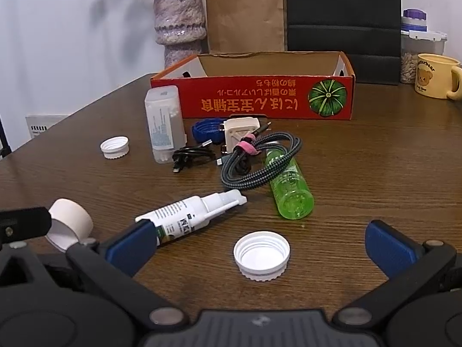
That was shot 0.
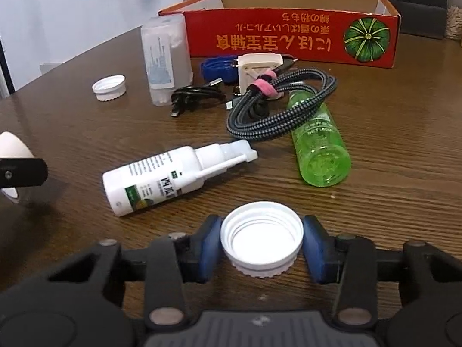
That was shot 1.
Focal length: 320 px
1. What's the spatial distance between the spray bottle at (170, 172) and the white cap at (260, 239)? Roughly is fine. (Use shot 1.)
Going straight from the spray bottle at (170, 172) to the white cap at (260, 239) covers 7 centimeters.
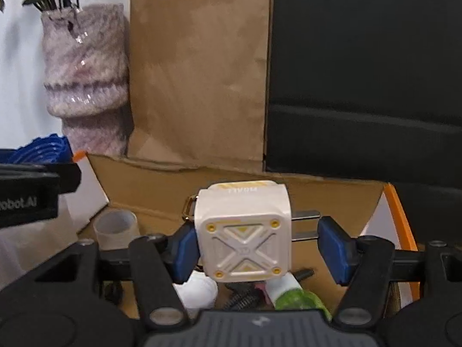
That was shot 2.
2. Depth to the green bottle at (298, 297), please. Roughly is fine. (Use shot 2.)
Along the camera's viewing axis, the green bottle at (298, 297) is 18 centimeters out.
